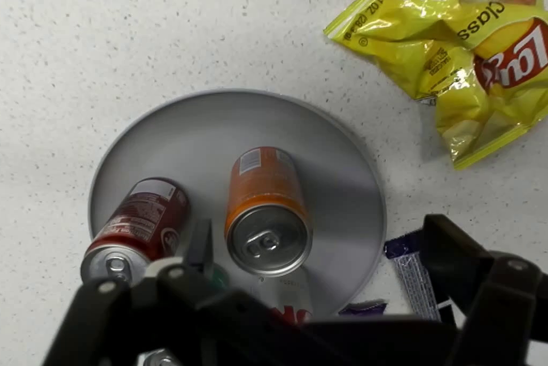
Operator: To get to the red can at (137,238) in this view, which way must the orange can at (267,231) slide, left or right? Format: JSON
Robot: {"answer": "left"}
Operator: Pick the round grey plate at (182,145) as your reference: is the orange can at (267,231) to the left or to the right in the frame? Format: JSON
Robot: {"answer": "right"}
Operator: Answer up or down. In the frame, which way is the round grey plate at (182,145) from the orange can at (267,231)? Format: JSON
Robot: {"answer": "up"}
